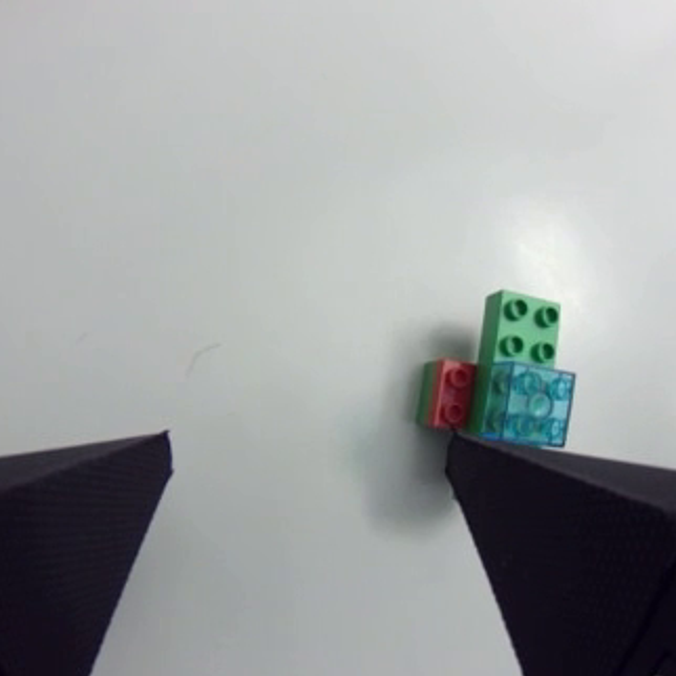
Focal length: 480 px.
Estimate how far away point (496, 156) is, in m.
0.257
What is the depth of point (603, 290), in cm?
24.8
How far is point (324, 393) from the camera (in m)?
0.232
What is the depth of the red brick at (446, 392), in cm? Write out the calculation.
Actual size ≈ 3.2 cm
Endpoints: (441, 428), (451, 359)
Size in pixels = √((451 − 441)² + (428 − 359)²) = 70 px
Depth = focal length × actual size ÷ size in pixels = 480 × 3.2 ÷ 70 = 21.9 cm
